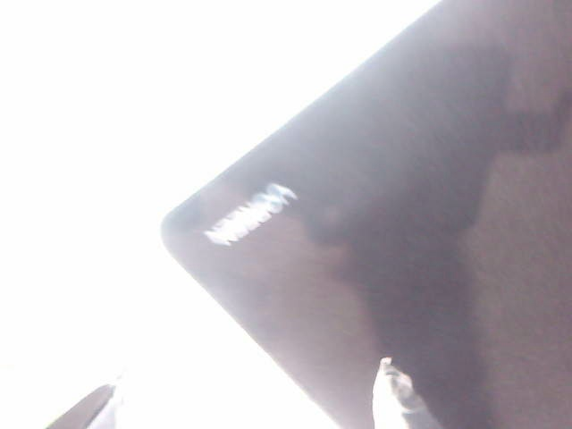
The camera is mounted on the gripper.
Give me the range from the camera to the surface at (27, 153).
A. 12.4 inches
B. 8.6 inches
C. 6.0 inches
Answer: C. 6.0 inches
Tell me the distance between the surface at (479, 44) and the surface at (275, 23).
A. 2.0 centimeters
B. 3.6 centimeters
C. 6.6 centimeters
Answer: C. 6.6 centimeters
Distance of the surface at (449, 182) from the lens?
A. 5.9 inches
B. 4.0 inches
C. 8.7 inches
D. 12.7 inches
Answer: A. 5.9 inches
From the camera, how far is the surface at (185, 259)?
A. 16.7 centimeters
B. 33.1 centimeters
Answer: A. 16.7 centimeters
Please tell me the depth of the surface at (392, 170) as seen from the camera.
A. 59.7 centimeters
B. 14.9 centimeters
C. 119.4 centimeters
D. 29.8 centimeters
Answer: B. 14.9 centimeters
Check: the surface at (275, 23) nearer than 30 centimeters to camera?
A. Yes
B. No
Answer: A. Yes
